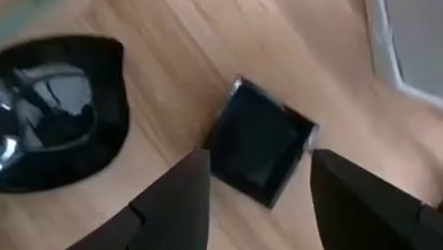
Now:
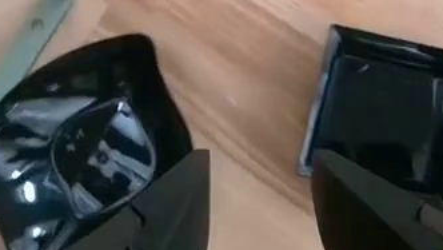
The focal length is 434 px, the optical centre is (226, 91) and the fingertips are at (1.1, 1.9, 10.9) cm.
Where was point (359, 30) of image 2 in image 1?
[253, 83]
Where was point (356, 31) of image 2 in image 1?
[251, 83]
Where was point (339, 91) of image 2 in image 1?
[230, 117]
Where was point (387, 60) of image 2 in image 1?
[264, 107]
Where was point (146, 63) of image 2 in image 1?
[113, 61]
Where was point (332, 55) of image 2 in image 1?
[233, 93]
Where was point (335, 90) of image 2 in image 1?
[228, 115]
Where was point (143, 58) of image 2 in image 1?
[115, 57]
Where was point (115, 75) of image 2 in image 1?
[92, 63]
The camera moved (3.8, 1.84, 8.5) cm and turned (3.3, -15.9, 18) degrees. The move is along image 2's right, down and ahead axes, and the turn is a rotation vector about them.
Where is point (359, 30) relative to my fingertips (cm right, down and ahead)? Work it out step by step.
Match in image 1: (253, 83)
Lens distortion: small
Without the rotation = (253, 83) rotated by (-3.3, 15.9, -18) degrees = (377, 80)
Disparity in y = 80 - 30 = 50 px
Pixels from centre = 80 - 91 = -11 px
Depth = (focal length * move down - pixels from centre * move ahead) / disparity = (434 * 1.84 - (-11) * 8.5) / 50 = (798.56 - (-93.5)) / 50 = 892.06 / 50 = 17.8 cm
Right of the camera = (x - centre x) * depth / focal length = (359 - 226) * 17.8 / 434 = 5.5 cm
Down from the camera = (y - centre y) * depth / focal length = (30 - 91) * 17.8 / 434 = -2.5 cm
Offset = (right, down, depth) - fingertips = (5.5, -2.5, 17.8) - (1.1, 1.9, 10.9) = (4.4, -4.4, 6.9) cm
Would the fingertips close on that exact spot? no
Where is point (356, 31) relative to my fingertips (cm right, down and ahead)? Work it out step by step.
Match in image 1: (251, 83)
Lens distortion: small
Without the rotation = (251, 83) rotated by (-3.3, 15.9, -18) degrees = (375, 81)
Disparity in y = 81 - 31 = 50 px
Pixels from centre = 81 - 91 = -10 px
Depth = (focal length * move down - pixels from centre * move ahead) / disparity = (434 * 1.84 - (-10) * 8.5) / 50 = (798.56 - (-85)) / 50 = 883.56 / 50 = 17.7 cm
Right of the camera = (x - centre x) * depth / focal length = (356 - 226) * 17.7 / 434 = 5.3 cm
Down from the camera = (y - centre y) * depth / focal length = (31 - 91) * 17.7 / 434 = -2.4 cm
Offset = (right, down, depth) - fingertips = (5.3, -2.4, 17.7) - (1.1, 1.9, 10.9) = (4.2, -4.3, 6.8) cm
Would the fingertips close on that exact spot? no
